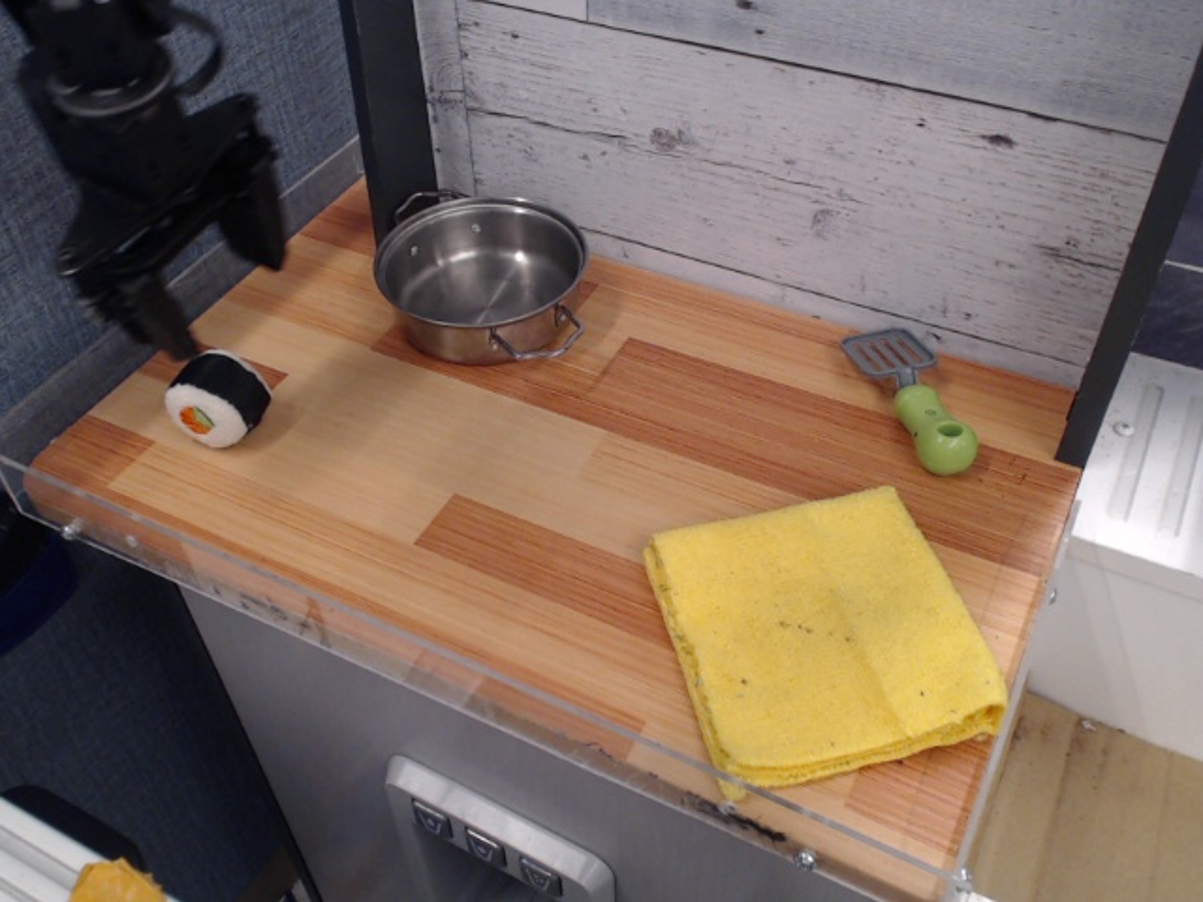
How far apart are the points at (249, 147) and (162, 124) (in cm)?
5.3
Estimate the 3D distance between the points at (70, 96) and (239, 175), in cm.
7.8
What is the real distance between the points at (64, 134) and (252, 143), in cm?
7.3
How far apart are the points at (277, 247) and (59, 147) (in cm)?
9.0
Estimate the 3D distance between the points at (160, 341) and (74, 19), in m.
0.121
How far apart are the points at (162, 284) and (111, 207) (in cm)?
3.1
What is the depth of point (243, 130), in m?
0.442
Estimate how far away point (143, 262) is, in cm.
41.5
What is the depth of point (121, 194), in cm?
40.7
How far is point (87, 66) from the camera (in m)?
0.362
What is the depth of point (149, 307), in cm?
41.2
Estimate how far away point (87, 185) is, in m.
0.411
